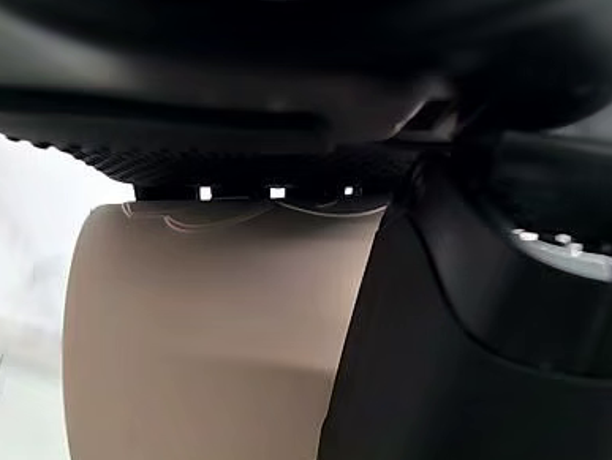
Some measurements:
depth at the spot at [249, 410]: 8.7cm
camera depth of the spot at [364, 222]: 9.6cm
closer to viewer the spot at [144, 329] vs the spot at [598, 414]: the spot at [598, 414]
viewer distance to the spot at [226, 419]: 8.7cm
